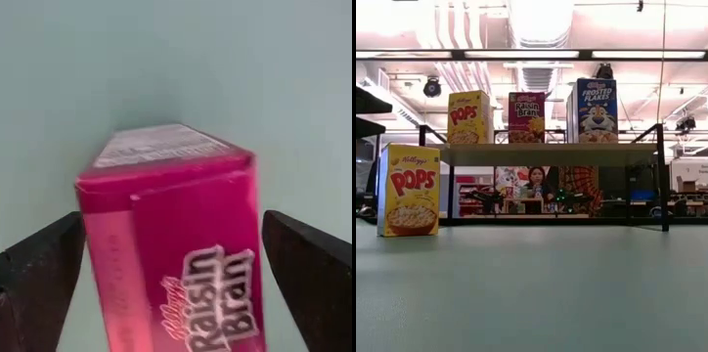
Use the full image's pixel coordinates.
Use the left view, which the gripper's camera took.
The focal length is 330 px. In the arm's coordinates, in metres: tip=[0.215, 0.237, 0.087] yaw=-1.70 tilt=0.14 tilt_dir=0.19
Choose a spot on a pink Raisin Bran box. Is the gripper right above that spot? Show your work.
Pink Raisin Bran box: pixel (173, 235)
Where the gripper would land: (192, 227)
Offset right in the picture ≈ -0.007 m
Offset up in the picture ≈ 0.008 m, ignoring height (the point only appears below the landing spot because of the viewpoint)
Picture right, in the arm's axes = (cos(yaw), sin(yaw)) = (cos(-1.70), sin(-1.70)) = (-0.129, -0.992)
Picture up, in the arm's axes = (-sin(yaw), cos(yaw)) = (0.992, -0.129)
Move = offset right * picture right + offset up * picture up = -0.007 * (-0.129, -0.992) + 0.008 * (0.992, -0.129) = (0.009, 0.006) m
Target = tip + move = (0.215, 0.237) + (0.009, 0.006) = (0.224, 0.243) m
Distance to move = sqrt(0.009^2 + 0.006^2) = 0.011 m
Lined up (within 0.02 m)? 0.011 < 0.02, so yes
